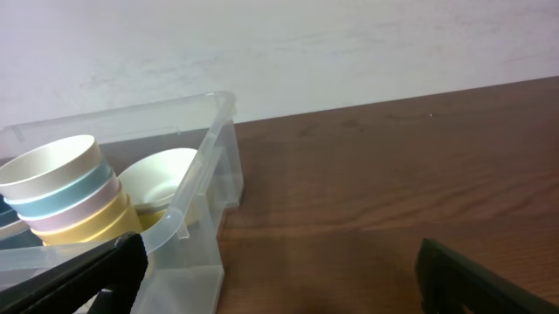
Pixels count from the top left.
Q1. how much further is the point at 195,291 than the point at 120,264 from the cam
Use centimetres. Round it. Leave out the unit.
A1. 14

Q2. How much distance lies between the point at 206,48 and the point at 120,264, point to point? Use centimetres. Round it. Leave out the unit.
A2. 52

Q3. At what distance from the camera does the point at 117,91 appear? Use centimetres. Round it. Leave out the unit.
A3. 60

